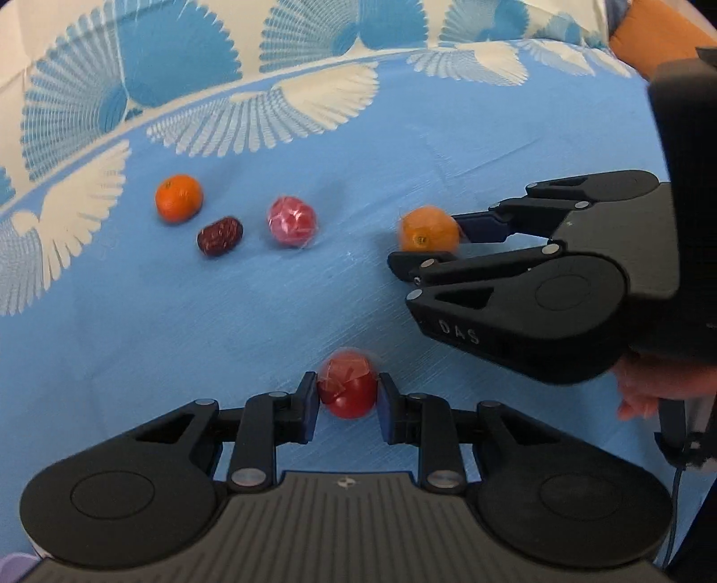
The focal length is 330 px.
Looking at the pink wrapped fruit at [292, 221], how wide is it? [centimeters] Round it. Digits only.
3
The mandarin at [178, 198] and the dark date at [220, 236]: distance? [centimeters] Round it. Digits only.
5
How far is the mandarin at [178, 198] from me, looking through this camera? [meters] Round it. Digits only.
0.22
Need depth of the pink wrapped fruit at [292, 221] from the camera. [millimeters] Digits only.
199
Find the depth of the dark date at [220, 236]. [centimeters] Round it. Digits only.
20
